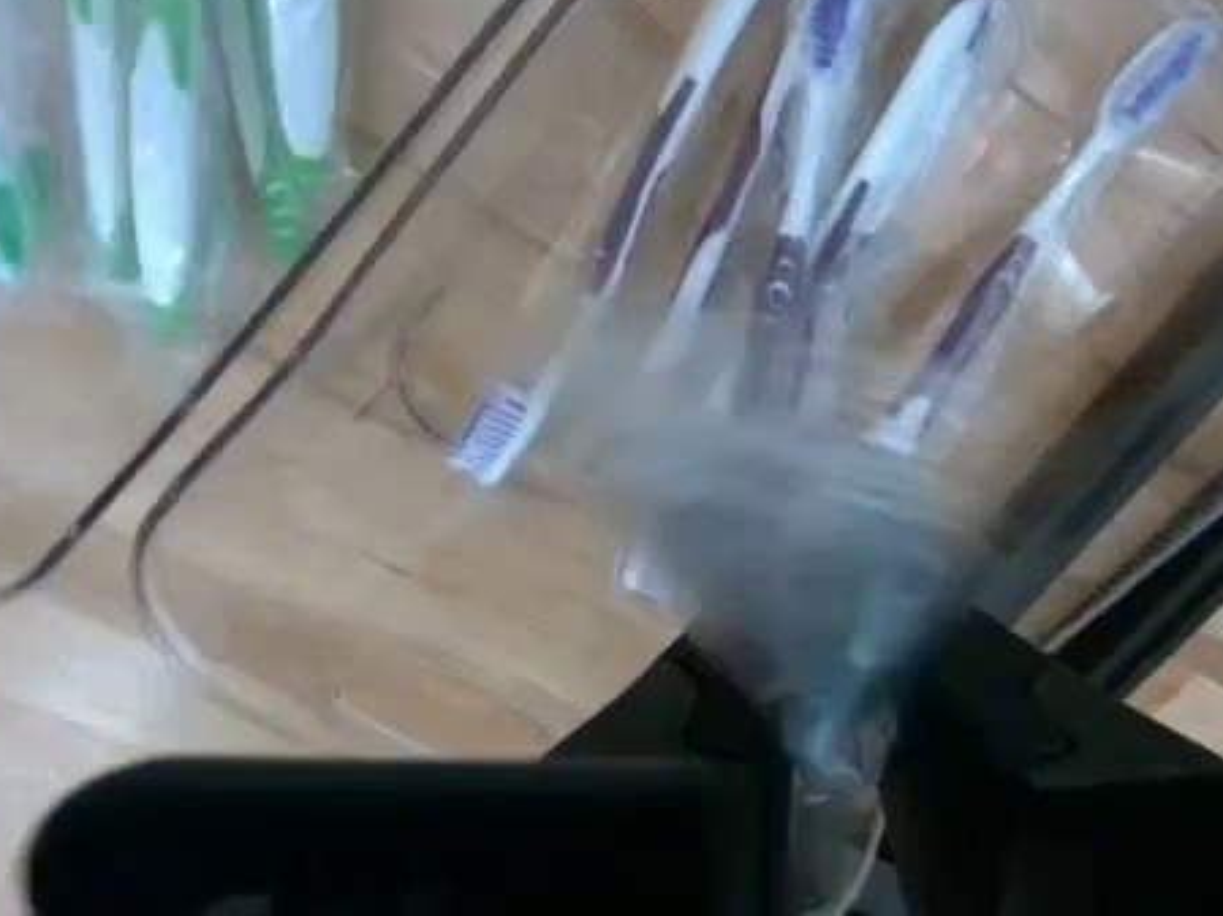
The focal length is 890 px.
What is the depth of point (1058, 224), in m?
0.237
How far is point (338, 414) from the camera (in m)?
0.255
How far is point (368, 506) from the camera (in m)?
0.269
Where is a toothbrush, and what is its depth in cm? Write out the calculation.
Location: (1145, 88)
Endpoints: (880, 445), (1200, 16)
Size in pixels = √((1200 - 880)² + (445 - 16)²) = 535 px
True size ≈ 13.9 cm
Depth = focal length × true size / size in pixels = 890 × 13.9 / 535 = 23.1 cm
